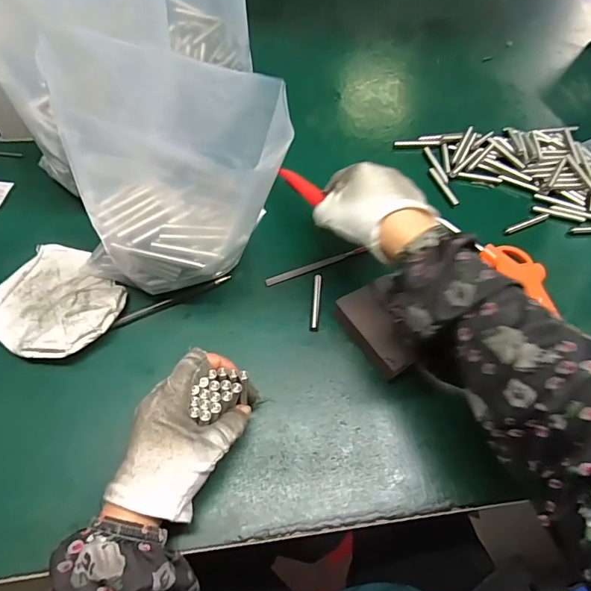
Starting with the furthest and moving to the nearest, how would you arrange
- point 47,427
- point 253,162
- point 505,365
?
point 47,427
point 253,162
point 505,365

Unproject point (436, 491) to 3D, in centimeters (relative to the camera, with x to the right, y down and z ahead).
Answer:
(11.1, 15.4, 33.7)

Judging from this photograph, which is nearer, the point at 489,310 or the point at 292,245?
the point at 489,310

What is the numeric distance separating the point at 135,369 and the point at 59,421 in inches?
2.69

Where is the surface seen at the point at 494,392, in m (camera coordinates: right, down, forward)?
(0.126, 0.061, 0.269)

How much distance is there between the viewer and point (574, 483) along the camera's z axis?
0.233m

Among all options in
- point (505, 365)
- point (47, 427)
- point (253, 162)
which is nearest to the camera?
point (505, 365)

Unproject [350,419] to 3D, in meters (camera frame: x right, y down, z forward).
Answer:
(0.046, 0.104, 0.363)

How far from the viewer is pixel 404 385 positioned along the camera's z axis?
0.373 metres

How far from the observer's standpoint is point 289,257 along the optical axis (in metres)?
0.442

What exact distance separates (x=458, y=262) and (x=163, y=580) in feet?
0.890

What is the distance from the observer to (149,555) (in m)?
0.269

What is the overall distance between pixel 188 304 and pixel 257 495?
180 millimetres

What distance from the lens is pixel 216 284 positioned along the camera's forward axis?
42.2 centimetres

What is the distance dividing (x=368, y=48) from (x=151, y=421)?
2.095 feet

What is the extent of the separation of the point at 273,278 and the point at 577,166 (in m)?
0.385

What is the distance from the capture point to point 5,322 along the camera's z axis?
0.394 meters

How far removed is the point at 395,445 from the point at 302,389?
0.296 feet

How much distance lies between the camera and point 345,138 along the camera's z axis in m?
0.545

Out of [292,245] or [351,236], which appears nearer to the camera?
[351,236]

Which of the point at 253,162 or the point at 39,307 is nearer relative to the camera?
the point at 253,162

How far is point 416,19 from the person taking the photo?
2.335ft

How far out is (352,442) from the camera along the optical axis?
353mm
